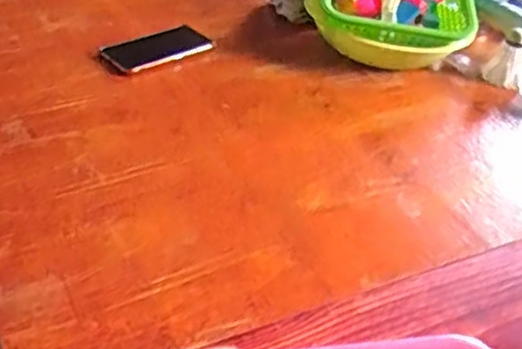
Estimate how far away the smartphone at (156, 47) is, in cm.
99.3
